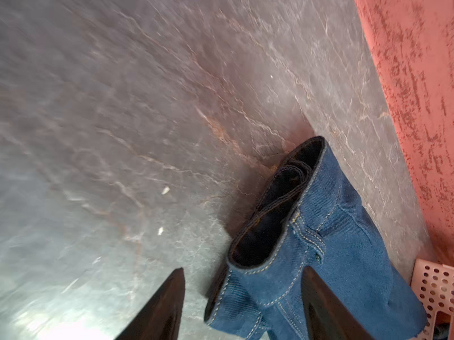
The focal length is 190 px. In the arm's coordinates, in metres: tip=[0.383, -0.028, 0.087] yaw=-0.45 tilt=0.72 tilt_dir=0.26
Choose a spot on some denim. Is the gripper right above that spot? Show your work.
Denim: pixel (310, 224)
Where the gripper would land: (189, 232)
Error right in the picture ~ 0.083 m
Error up in the picture ~ 0.006 m
Picture right, in the arm's axes = (cos(yaw), sin(yaw)) = (cos(-0.45), sin(-0.45)) = (0.900, -0.435)
Picture up, in the arm's axes = (-sin(yaw), cos(yaw)) = (0.435, 0.900)
Move = error right * picture right + error up * picture up = 0.083 * (0.900, -0.435) + 0.006 * (0.435, 0.900) = (0.077, -0.031) m
Target = tip + move = (0.383, -0.028) + (0.077, -0.031) = (0.460, -0.059) m
Length of the move = sqrt(0.077**2 + (-0.031)**2) = 0.083 m
Lined up (within 0.02 m)? 0.083 >= 0.02, so no
